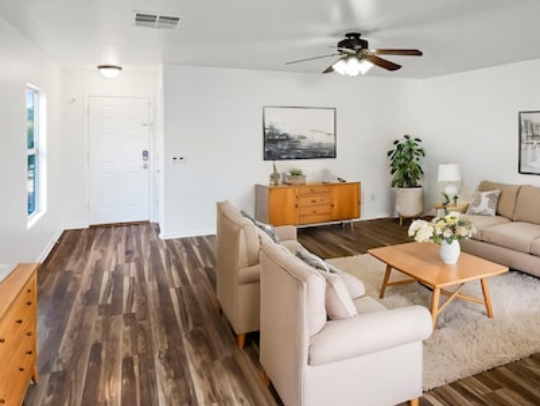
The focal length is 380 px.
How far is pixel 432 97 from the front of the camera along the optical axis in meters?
6.34

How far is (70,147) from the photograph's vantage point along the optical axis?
5604mm

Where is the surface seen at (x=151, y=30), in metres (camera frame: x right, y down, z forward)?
(-1.10, -1.61, 3.32)

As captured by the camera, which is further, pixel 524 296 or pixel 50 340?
pixel 524 296

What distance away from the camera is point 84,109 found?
5.59 metres

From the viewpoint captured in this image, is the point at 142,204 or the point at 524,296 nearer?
the point at 524,296

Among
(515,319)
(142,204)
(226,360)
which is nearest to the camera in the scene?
(226,360)

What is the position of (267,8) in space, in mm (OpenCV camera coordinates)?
(-22, -1527, 2795)

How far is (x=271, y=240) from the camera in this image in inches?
103

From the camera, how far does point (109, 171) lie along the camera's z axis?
592 centimetres

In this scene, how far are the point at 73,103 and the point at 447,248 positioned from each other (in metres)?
5.35

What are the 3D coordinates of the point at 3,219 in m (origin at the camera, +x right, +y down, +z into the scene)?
(-2.16, 0.12, 3.07)

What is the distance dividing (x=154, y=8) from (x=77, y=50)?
194 cm

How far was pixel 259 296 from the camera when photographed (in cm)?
272

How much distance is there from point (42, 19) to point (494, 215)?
17.7ft

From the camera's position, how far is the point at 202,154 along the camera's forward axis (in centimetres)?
546

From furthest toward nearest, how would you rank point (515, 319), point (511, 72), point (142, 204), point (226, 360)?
point (142, 204)
point (511, 72)
point (515, 319)
point (226, 360)

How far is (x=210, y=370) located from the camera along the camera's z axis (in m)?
2.55

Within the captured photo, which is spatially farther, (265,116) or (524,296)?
(265,116)

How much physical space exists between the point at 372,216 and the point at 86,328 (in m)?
4.93

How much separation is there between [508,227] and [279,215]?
9.10 feet

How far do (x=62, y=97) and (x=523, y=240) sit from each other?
616 cm

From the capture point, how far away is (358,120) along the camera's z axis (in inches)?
249
